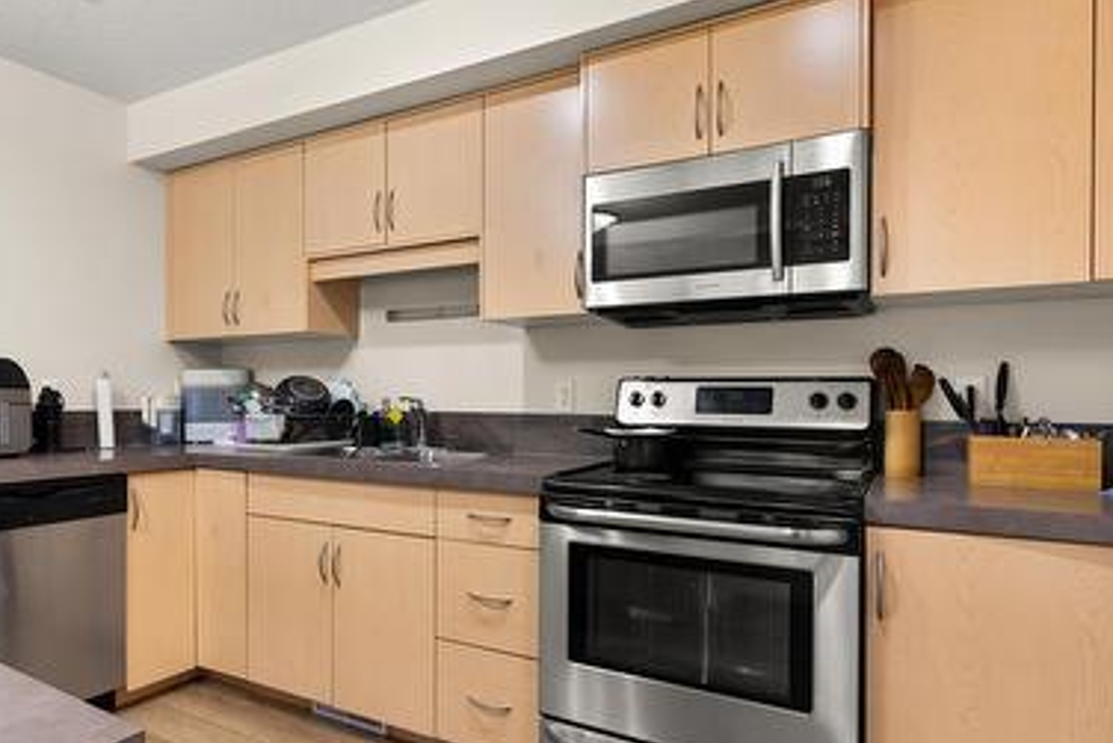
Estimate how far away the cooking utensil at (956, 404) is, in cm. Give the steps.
Opposite edges: (942, 377), (971, 427)
Physical span ~ 15.1 cm
Apparent span = sqrt((971 - 942)**2 + (427 - 377)**2) = 58 px
Focal length ~ 740 px
Depth = focal length * physical span / apparent span = 740 * 15.1 / 58 = 192.7 cm
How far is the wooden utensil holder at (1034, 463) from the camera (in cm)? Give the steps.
Opposite edges: (967, 461), (1102, 465)
Physical span ~ 31.8 cm
Apparent span = sqrt((1102 - 967)**2 + (465 - 461)**2) = 135 px
Depth = focal length * physical span / apparent span = 740 * 31.8 / 135 = 174.3 cm
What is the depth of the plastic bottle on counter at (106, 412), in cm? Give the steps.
Opposite edges: (103, 371), (106, 453)
Physical span ~ 33.0 cm
Apparent span = sqrt((106 - 103)**2 + (453 - 371)**2) = 82 px
Depth = focal length * physical span / apparent span = 740 * 33.0 / 82 = 297.8 cm
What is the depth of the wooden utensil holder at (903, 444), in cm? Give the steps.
Opposite edges: (903, 409), (903, 479)
Physical span ~ 18.3 cm
Apparent span = 479 - 409 = 70 px
Depth = focal length * physical span / apparent span = 740 * 18.3 / 70 = 193.5 cm
